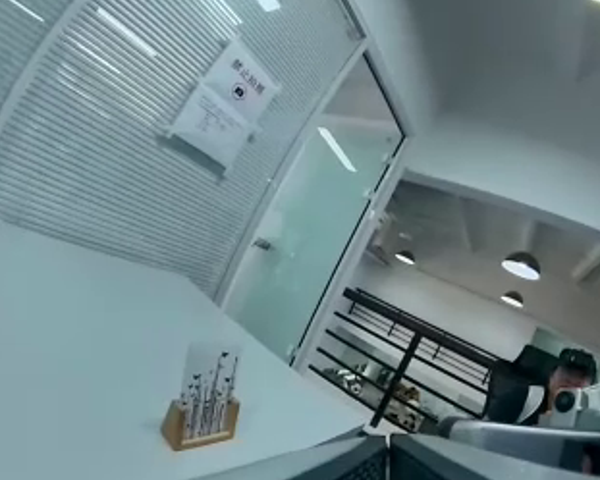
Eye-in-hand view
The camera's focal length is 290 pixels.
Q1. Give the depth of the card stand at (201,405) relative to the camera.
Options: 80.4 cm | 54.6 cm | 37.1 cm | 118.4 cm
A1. 37.1 cm

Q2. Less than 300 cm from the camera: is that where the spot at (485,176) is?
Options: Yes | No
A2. Yes

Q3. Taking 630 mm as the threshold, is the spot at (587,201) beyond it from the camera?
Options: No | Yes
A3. Yes

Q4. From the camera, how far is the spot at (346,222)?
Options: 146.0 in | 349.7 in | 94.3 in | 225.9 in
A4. 94.3 in

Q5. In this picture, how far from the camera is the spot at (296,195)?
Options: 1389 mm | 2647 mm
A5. 2647 mm

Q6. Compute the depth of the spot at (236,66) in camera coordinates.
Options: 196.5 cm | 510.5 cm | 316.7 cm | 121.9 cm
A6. 121.9 cm

